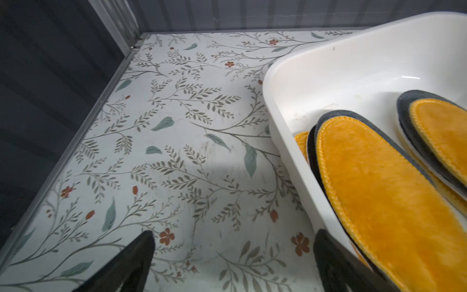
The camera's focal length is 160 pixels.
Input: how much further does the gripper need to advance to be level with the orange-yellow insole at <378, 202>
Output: 34mm
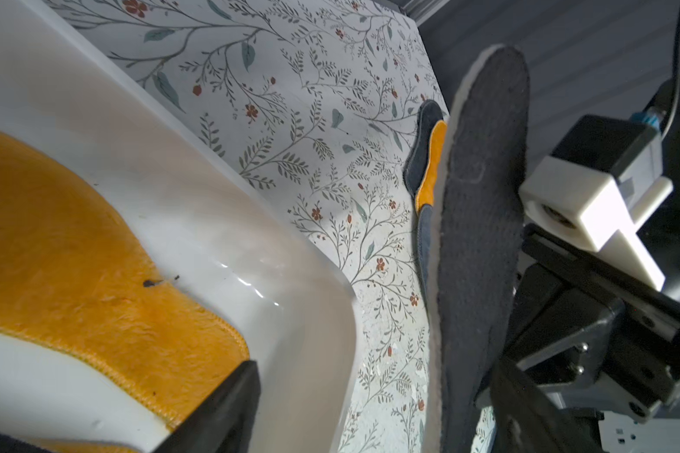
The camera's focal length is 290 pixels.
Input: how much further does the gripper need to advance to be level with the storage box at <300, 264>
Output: 112mm
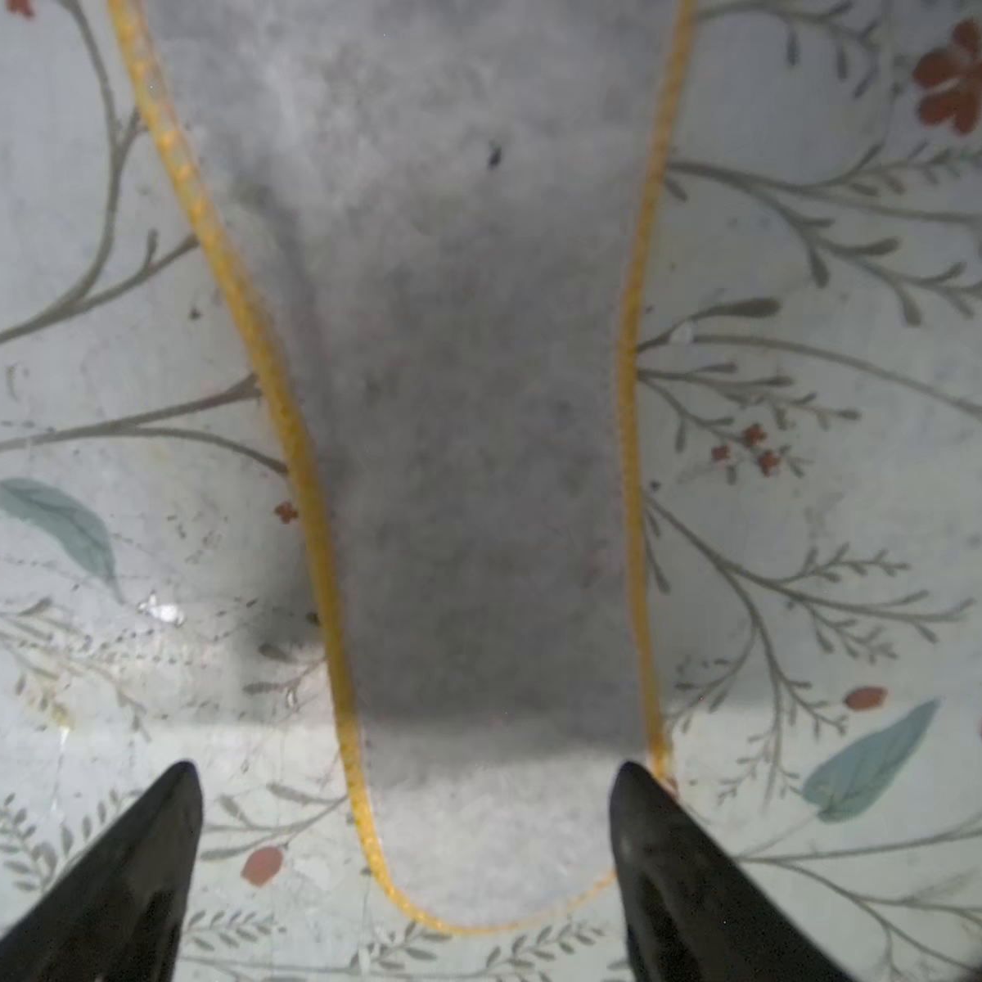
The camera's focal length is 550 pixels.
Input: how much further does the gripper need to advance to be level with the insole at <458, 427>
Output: 27mm
